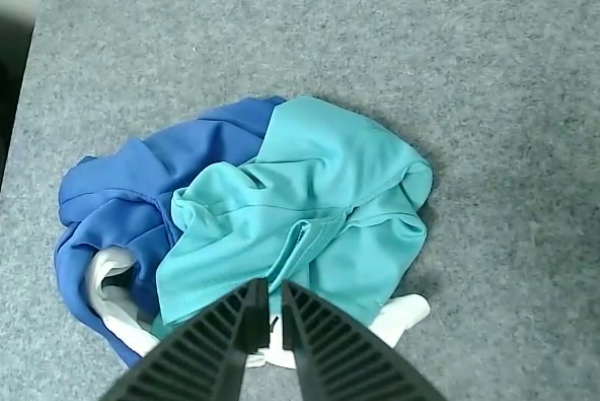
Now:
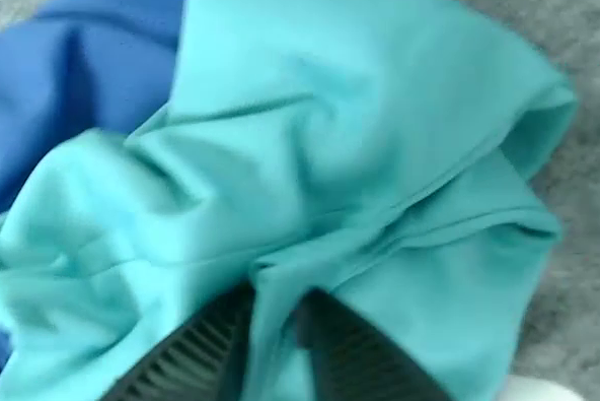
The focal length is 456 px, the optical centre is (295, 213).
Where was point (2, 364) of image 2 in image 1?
[169, 248]
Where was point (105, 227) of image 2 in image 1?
[225, 197]
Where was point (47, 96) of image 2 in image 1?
[205, 148]
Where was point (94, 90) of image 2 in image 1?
[223, 150]
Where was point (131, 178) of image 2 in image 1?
[240, 176]
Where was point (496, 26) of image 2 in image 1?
[396, 138]
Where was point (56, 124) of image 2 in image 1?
[206, 160]
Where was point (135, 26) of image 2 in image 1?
[244, 127]
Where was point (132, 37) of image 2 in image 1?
[243, 130]
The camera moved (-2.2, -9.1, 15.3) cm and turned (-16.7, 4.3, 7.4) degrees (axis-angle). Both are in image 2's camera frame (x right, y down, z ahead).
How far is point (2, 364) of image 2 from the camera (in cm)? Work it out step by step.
In image 1: (169, 248)
Lens distortion: small
Corrected for the turn = (169, 248) rotated by (16.7, -4.3, -7.4) degrees = (126, 132)
Disparity in y = 132 - 364 = -232 px
Pixels from centre = 132 - 213 = -81 px
Depth = (focal length × move down - pixels from centre × move ahead) / disparity = (456 × (-9.1) - (-81) × 15.3) / (-232) = (-4149.6 - (-1239.3)) / (-232) = -2910.3 / (-232) = 12.5 cm
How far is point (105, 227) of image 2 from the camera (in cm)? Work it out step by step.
In image 1: (225, 197)
Lens distortion: small
Corrected for the turn = (225, 197) rotated by (16.7, -4.3, -7.4) degrees = (174, 70)
Disparity in y = 70 - 227 = -157 px
Pixels from centre = 70 - 213 = -143 px
Depth = (focal length × move down - pixels from centre × move ahead) / disparity = (456 × (-9.1) - (-143) × 15.3) / (-157) = (-4149.6 - (-2187.9)) / (-157) = -1961.7 / (-157) = 12.5 cm
